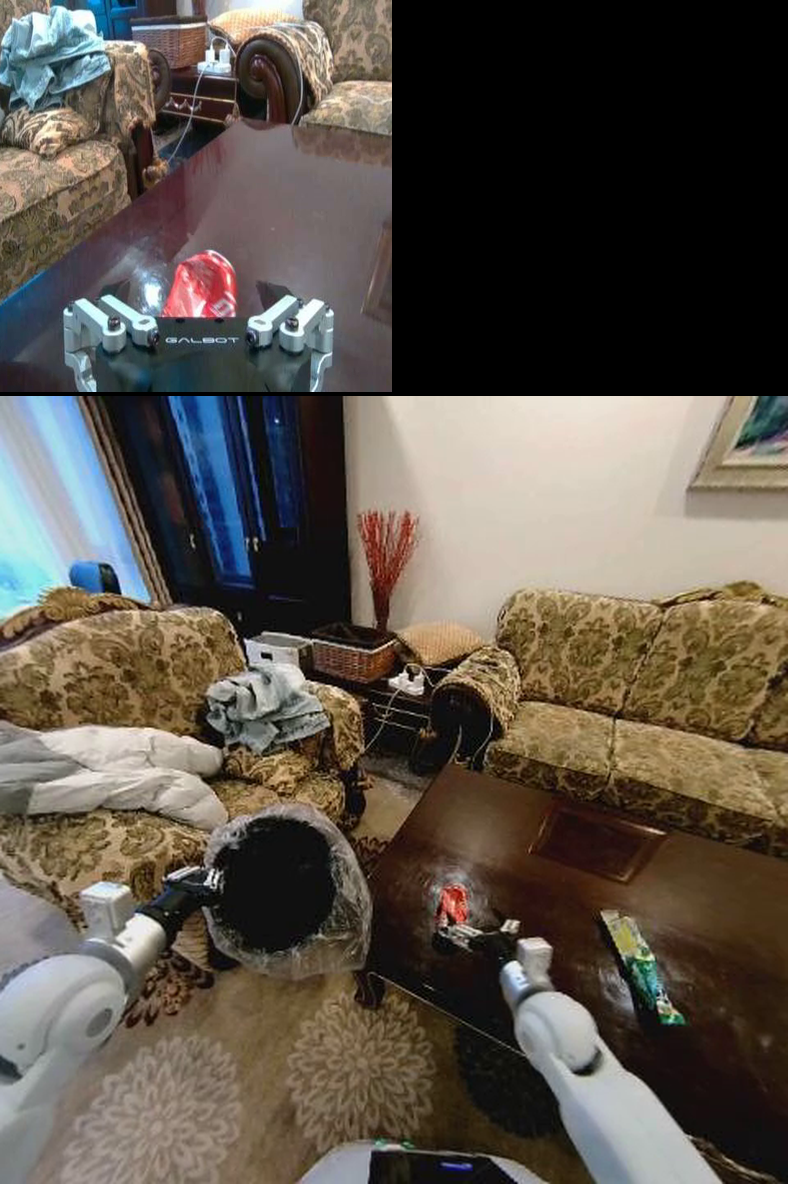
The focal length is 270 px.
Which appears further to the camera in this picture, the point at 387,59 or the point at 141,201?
the point at 387,59

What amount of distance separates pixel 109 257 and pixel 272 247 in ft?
0.818

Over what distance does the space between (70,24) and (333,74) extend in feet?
4.488

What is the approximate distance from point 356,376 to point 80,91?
3.277ft

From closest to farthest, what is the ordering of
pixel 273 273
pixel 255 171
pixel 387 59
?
pixel 273 273
pixel 255 171
pixel 387 59

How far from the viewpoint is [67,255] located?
0.405 metres

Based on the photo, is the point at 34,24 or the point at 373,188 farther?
the point at 34,24

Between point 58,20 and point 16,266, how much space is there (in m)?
0.691

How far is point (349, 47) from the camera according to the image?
1487 mm

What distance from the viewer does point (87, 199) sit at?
81.9 centimetres

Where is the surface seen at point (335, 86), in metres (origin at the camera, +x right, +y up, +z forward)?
(0.730, 0.428, 1.429)

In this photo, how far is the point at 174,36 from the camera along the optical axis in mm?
1545

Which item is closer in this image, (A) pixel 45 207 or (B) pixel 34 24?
(A) pixel 45 207

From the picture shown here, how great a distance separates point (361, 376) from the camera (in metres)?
0.263

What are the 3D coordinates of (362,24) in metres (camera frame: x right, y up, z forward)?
(0.873, 0.676, 1.450)

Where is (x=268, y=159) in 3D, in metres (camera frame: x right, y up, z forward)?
(0.173, 0.065, 0.644)

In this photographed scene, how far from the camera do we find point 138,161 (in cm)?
105.5

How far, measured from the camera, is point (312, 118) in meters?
1.149

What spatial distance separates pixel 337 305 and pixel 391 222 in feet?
0.661

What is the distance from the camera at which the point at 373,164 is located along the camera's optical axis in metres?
0.607

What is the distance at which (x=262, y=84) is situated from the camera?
124.8cm

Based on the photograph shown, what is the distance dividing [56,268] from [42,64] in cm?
78.3

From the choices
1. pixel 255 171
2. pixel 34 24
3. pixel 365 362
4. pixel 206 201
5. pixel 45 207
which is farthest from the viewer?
pixel 34 24
